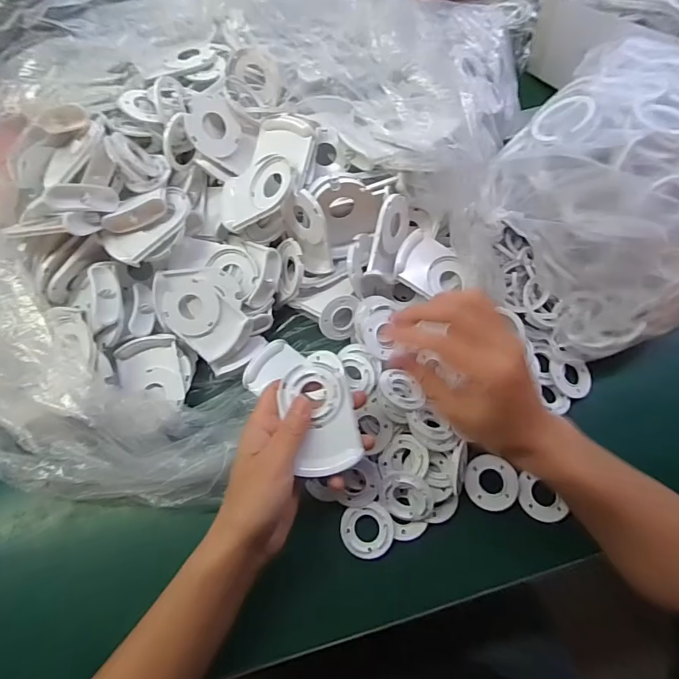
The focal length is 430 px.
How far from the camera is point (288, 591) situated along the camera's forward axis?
37.3 cm

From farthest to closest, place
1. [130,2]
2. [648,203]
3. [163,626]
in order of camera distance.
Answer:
[130,2] > [648,203] > [163,626]

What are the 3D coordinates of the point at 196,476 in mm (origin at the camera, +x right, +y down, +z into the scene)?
(-119, 114, 358)

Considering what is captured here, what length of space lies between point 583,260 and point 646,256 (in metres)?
0.046

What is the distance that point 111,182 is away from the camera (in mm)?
397

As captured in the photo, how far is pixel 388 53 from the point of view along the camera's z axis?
16.58 inches

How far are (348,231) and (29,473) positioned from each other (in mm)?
334

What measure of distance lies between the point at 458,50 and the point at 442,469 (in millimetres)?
430

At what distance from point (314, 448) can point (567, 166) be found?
0.311m

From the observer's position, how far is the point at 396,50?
1.381 ft

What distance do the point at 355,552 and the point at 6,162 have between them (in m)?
0.469

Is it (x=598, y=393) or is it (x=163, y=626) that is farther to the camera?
(x=598, y=393)

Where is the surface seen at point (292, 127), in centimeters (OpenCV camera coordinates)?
(-4.3, -19.6, 39.8)

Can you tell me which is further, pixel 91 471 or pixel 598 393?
pixel 598 393

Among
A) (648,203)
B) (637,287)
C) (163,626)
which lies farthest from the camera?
(637,287)

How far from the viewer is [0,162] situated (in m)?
0.402

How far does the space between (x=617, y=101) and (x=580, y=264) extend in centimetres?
13.6

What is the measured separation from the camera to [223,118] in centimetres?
41.1

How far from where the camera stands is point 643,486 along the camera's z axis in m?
0.313

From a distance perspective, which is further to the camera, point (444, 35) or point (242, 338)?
point (444, 35)

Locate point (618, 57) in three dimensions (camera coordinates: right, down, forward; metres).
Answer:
(0.269, -0.272, 0.415)

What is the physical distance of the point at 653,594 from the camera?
1.004 ft

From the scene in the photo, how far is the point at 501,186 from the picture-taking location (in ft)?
1.284
